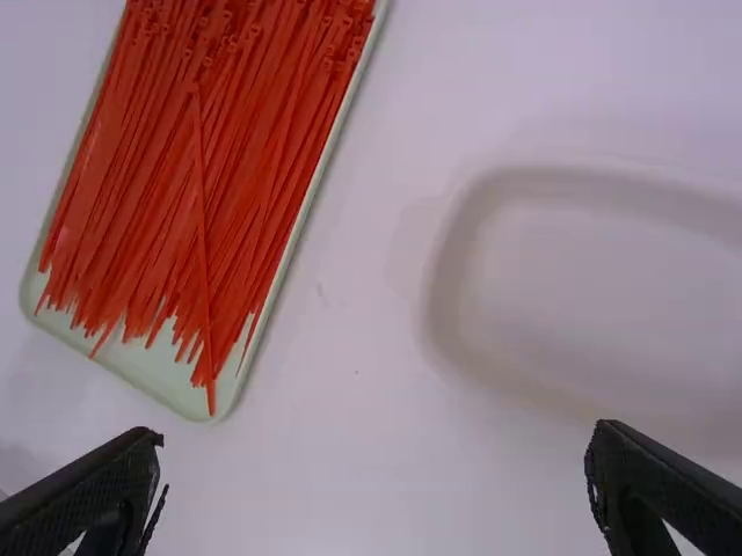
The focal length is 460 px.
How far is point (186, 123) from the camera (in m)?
0.377
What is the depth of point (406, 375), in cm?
30.2
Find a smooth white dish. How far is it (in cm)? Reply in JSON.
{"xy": [446, 291], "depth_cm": 28.3}
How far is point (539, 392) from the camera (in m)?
0.272
